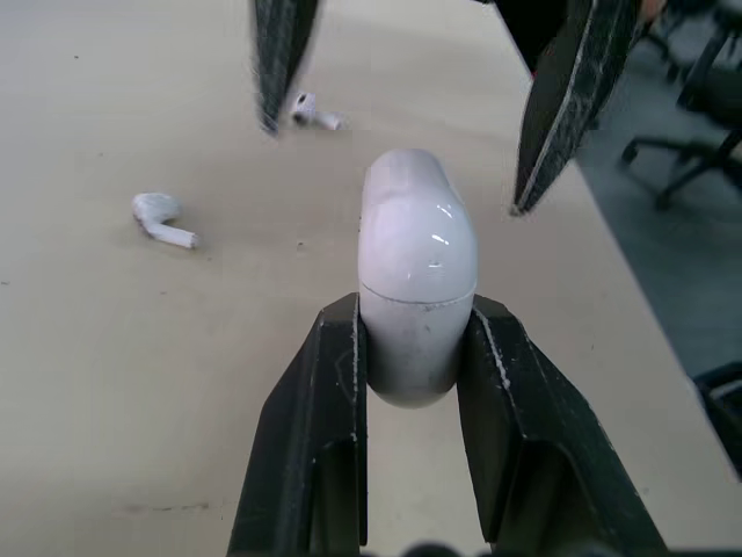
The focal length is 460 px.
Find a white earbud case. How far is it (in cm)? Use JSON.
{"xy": [416, 280], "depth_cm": 7.1}
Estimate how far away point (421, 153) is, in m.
0.089
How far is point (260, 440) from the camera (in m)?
0.062
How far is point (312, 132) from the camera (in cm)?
24.6
